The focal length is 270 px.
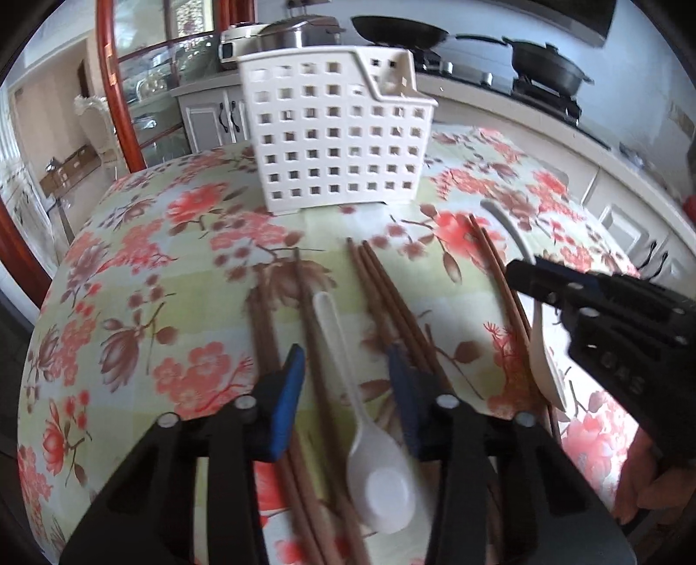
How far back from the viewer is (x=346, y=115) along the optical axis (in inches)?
6.83

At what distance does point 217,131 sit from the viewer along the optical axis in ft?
2.810

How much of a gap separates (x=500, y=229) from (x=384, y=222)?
12.4 centimetres

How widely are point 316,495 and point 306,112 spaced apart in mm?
245

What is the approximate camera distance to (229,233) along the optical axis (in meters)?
0.226

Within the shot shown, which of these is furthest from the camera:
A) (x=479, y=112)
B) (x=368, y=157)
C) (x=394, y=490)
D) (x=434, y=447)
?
(x=479, y=112)

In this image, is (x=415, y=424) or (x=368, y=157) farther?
(x=368, y=157)

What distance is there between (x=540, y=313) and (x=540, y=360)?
1.14 inches

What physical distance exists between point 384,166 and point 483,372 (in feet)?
0.594

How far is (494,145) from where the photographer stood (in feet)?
1.323

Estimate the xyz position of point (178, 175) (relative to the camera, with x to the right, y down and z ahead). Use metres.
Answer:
(-0.247, -0.162, 0.313)

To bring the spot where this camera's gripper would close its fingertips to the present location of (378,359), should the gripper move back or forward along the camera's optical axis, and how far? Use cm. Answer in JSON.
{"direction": "forward", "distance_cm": 2.6}

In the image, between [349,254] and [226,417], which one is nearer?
[226,417]

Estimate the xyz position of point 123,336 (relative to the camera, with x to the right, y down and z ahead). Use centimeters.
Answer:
(-17.9, 4.1, 15.6)

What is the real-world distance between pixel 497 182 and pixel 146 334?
423mm

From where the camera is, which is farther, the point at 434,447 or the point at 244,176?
the point at 244,176

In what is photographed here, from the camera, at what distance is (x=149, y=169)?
0.347 metres

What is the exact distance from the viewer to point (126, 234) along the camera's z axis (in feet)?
0.771

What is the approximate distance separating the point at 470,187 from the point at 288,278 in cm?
24.4

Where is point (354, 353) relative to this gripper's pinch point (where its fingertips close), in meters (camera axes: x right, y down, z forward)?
(0.005, 0.006, 0.029)

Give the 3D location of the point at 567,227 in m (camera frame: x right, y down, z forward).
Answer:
(0.285, -0.076, 0.256)

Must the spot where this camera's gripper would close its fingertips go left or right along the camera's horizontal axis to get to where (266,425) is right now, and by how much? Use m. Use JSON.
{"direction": "left", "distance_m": 0.024}

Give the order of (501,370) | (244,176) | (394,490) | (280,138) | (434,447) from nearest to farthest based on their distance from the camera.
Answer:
(434,447) < (394,490) < (501,370) < (280,138) < (244,176)

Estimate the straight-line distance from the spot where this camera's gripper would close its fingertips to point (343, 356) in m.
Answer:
0.028

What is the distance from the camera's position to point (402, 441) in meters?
0.126

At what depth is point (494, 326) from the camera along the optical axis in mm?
170

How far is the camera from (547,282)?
107mm
